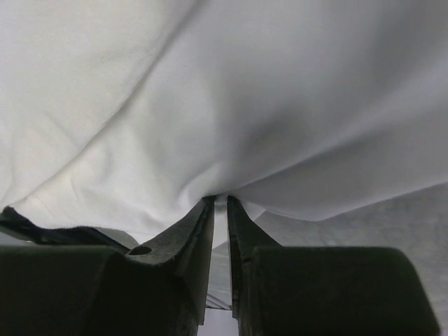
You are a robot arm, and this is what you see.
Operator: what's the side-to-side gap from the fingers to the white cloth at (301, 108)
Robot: 31 millimeters right
